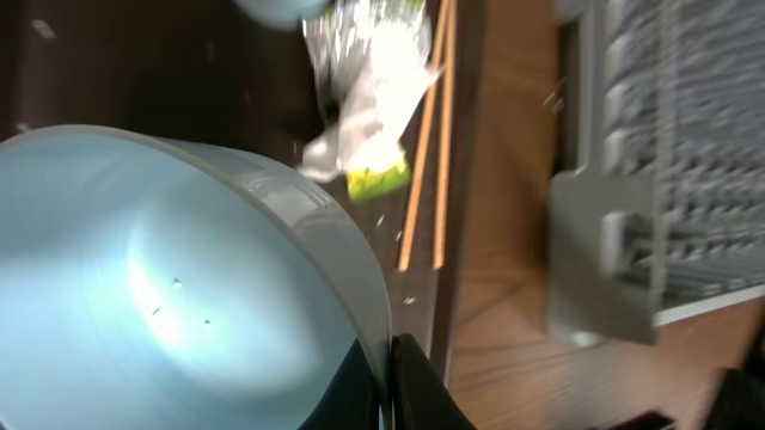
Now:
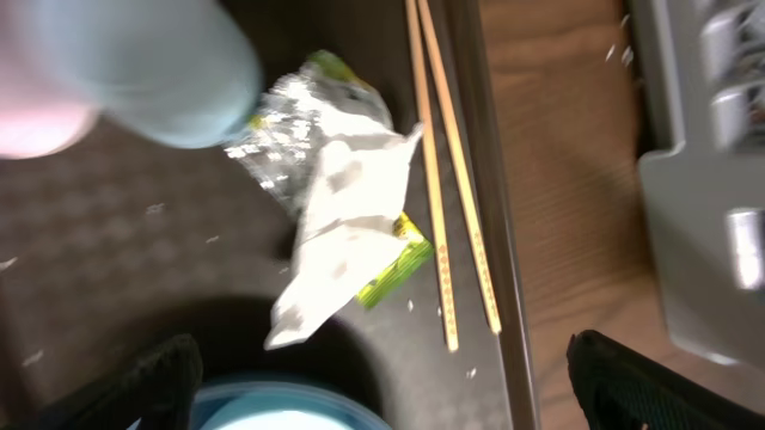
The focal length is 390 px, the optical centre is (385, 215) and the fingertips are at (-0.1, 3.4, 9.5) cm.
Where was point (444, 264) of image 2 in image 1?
[414, 195]
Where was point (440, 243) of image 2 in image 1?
[417, 176]
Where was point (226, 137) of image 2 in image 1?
[305, 13]
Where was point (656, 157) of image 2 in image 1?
[564, 176]
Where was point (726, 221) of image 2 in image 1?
[602, 224]
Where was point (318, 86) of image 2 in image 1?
[388, 9]
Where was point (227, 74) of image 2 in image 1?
out of view
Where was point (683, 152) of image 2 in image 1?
[583, 171]
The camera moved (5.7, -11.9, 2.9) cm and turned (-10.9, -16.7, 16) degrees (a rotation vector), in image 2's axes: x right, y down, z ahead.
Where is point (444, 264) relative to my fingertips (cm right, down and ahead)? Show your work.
Match in image 1: (414, 195)
Lens distortion: small
Corrected for the turn = (414, 195) rotated by (10.9, 16.7, -16) degrees = (517, 91)
Shift in y = 91 - 264 = -173 px
Pixels from centre = 91 - 215 = -124 px
Depth = (focal length · move down - pixels from centre · move ahead) / shift = (390 · (-11.9) - (-124) · 2.9) / (-173) = (-4641 - (-359.6)) / (-173) = -4281.4 / (-173) = 24.7 cm
Right of the camera = (x - centre x) · depth / focal length = (444 - 385) · 24.7 / 390 = 3.7 cm
Down from the camera = (y - centre y) · depth / focal length = (264 - 215) · 24.7 / 390 = 3.1 cm
From the fingertips = (right, down, depth) - fingertips = (3.7, 3.1, 24.7) - (-0.1, 3.4, 9.5) = (3.8, -0.3, 15.2) cm
Is that point where the fingertips would close? no
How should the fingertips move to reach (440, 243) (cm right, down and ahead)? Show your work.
Match in image 1: (417, 176)
Lens distortion: small
Corrected for the turn = (417, 176) rotated by (10.9, 16.7, -16) degrees = (516, 69)
Shift in y = 69 - 243 = -174 px
Pixels from centre = 69 - 215 = -146 px
Depth = (focal length · move down - pixels from centre · move ahead) / shift = (390 · (-11.9) - (-146) · 2.9) / (-174) = (-4641 - (-423.4)) / (-174) = -4217.6 / (-174) = 24.2 cm
Right of the camera = (x - centre x) · depth / focal length = (440 - 385) · 24.2 / 390 = 3.4 cm
Down from the camera = (y - centre y) · depth / focal length = (243 - 215) · 24.2 / 390 = 1.7 cm
From the fingertips = (right, down, depth) - fingertips = (3.4, 1.7, 24.2) - (-0.1, 3.4, 9.5) = (3.5, -1.7, 14.7) cm
Is that point where the fingertips would close? no
